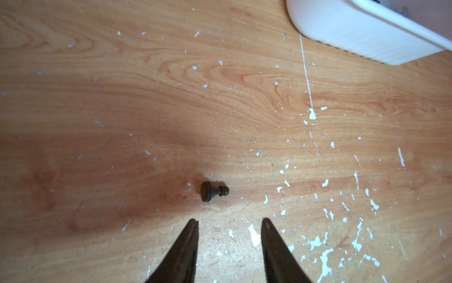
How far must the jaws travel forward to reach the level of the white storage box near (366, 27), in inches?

5.0 in

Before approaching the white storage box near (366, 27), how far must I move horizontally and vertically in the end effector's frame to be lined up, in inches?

5.5 in to the right and 4.2 in up

